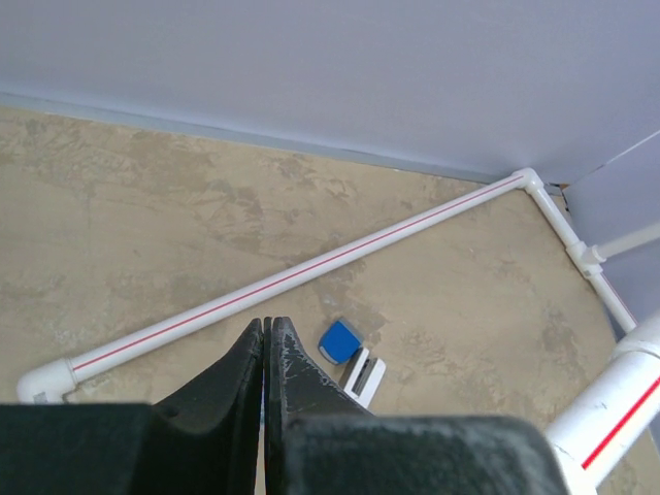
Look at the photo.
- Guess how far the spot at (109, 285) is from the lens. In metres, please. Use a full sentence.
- Along the camera's viewing axis, the spot at (109, 285) is 0.482 m out.
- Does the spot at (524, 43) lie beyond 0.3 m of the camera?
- yes
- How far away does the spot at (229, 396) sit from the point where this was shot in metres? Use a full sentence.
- Looking through the camera, the spot at (229, 396) is about 0.079 m away.
